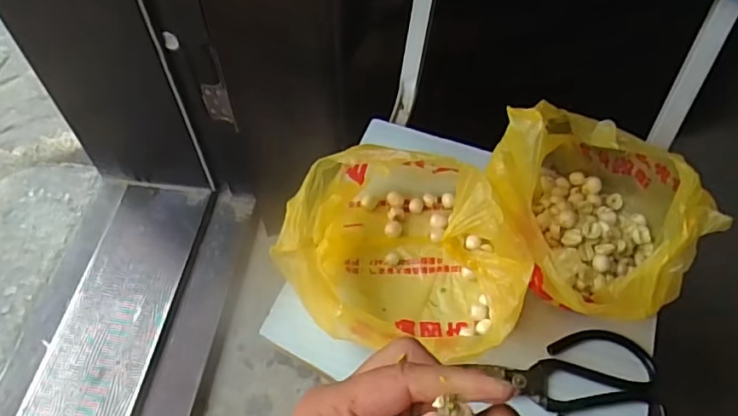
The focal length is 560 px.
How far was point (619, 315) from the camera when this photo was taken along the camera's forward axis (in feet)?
1.424

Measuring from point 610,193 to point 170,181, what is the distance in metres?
0.762

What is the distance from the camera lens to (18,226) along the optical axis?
1030 mm

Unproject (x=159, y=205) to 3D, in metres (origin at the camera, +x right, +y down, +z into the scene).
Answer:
(-0.376, -0.005, 1.003)

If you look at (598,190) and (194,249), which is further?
(194,249)

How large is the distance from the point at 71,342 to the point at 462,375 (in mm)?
802

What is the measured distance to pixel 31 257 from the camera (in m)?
0.975

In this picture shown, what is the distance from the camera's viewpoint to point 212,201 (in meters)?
1.010

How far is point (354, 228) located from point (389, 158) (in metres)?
0.118

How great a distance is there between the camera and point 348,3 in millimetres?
640

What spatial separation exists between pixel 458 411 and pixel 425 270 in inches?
12.59

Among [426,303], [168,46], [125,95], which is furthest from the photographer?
[125,95]

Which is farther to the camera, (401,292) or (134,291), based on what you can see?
(134,291)

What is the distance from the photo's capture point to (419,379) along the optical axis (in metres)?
0.233

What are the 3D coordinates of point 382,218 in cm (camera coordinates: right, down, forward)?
(1.4, 1.1, 57.6)

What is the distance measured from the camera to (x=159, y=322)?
34.33 inches

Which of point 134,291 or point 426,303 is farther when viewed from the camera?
point 134,291

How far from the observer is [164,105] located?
0.971 metres

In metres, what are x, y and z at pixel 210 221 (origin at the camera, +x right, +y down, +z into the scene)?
(-0.281, 0.023, 0.992)

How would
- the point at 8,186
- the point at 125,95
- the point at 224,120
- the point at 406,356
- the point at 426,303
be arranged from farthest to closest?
1. the point at 8,186
2. the point at 125,95
3. the point at 224,120
4. the point at 426,303
5. the point at 406,356

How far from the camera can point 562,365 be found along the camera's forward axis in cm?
49.0

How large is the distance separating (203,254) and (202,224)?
60 millimetres

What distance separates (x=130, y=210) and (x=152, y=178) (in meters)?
0.071
